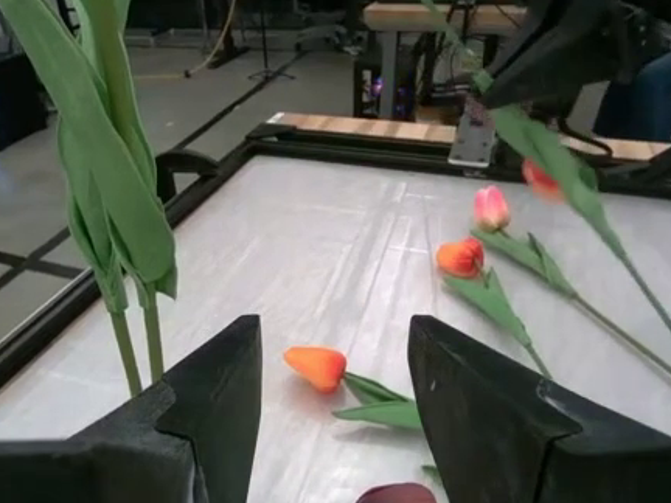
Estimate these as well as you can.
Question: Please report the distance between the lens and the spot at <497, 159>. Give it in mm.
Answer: Approximately 675 mm

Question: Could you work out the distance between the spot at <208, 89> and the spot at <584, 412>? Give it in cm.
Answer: Approximately 402.3 cm

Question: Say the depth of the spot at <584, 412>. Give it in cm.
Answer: Approximately 6.8 cm

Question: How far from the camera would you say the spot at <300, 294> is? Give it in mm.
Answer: Approximately 469 mm

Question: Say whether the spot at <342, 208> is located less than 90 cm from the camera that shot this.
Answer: Yes

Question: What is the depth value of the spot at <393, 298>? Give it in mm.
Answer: Approximately 464 mm

